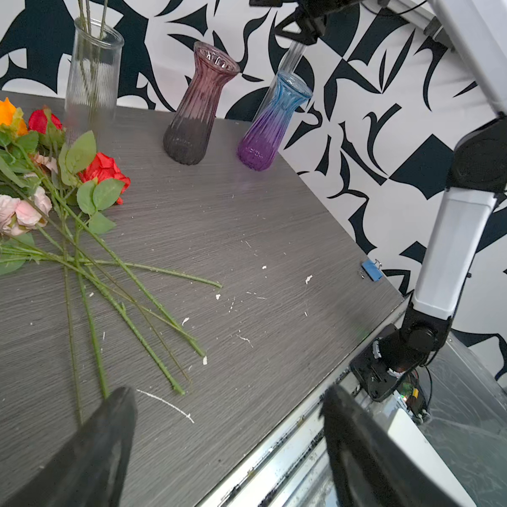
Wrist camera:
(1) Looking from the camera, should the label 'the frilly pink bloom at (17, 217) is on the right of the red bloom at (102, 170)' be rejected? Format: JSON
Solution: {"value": "yes"}
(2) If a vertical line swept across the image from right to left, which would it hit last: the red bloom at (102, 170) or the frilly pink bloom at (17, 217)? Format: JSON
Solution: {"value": "the frilly pink bloom"}
